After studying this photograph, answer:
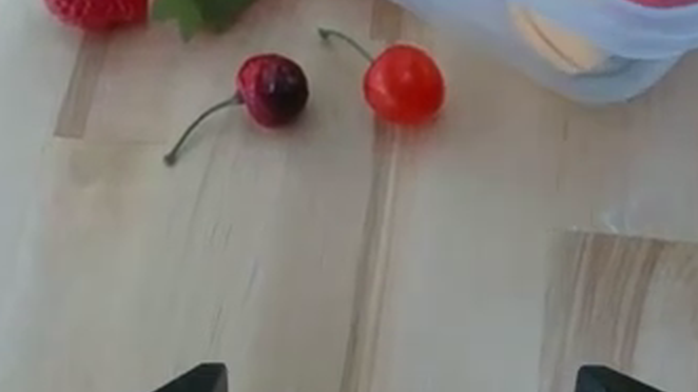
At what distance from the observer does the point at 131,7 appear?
25.5 cm

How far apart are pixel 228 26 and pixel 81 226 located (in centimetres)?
8.9

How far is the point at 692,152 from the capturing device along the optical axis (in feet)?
0.705

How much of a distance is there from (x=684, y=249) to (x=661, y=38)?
7.2 centimetres

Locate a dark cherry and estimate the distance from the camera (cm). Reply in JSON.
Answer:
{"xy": [275, 89], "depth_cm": 22.3}

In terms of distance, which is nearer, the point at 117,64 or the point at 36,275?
the point at 36,275

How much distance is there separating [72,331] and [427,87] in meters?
0.137

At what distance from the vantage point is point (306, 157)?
0.231m

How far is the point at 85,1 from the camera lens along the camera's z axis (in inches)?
9.70

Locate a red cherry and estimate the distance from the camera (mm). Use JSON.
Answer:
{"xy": [403, 83], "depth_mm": 216}

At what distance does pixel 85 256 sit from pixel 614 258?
0.169 m

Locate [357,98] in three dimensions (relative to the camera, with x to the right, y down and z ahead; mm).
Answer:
(3, -33, 237)

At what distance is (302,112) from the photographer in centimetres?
23.7

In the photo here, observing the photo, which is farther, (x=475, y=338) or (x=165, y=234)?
(x=165, y=234)

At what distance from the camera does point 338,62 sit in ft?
0.801

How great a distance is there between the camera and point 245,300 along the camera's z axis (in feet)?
0.699

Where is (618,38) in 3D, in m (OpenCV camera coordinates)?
(0.064, -0.037, 0.168)

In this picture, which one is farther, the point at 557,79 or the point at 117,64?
the point at 117,64

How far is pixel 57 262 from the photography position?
227 mm
